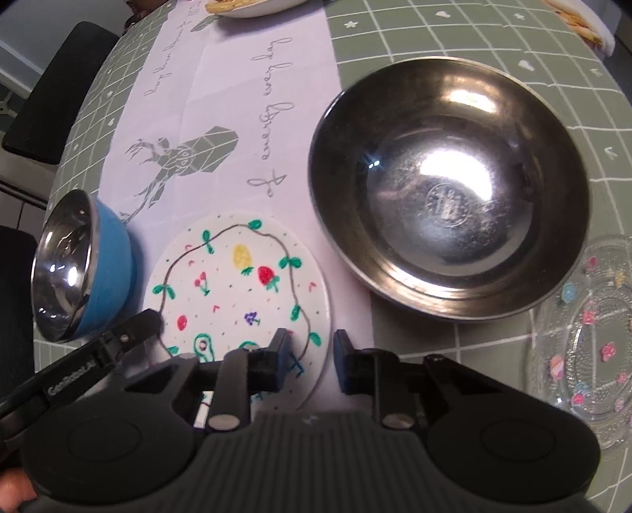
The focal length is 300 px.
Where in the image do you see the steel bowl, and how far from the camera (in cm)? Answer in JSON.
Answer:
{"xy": [447, 189], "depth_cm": 13.6}

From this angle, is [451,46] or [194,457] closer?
[194,457]

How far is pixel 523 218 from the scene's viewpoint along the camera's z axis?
0.379 feet

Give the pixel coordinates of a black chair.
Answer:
[58, 90]

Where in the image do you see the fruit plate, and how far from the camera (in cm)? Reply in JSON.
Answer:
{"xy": [236, 300], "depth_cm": 19.4}

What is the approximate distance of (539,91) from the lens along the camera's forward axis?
169 mm

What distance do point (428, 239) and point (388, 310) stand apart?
5.4 centimetres

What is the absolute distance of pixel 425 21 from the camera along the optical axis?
0.218m

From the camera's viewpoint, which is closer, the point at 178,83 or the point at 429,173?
the point at 429,173

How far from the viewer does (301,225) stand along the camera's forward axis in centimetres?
19.7

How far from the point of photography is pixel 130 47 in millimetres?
406

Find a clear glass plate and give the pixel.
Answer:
[590, 339]

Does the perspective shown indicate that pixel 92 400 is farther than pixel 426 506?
Yes

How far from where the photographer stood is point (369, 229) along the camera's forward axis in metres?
0.137

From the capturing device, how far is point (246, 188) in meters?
0.217

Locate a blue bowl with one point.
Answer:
[82,264]

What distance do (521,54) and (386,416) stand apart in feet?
1.038

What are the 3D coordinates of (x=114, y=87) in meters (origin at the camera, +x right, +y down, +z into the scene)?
(-0.345, -0.296, 0.363)

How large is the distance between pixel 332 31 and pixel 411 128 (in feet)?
0.653

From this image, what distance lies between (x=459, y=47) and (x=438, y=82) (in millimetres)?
144

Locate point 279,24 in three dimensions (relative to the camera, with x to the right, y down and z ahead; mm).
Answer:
(-42, -275, 270)

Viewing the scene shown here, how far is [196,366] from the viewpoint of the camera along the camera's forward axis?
85 millimetres
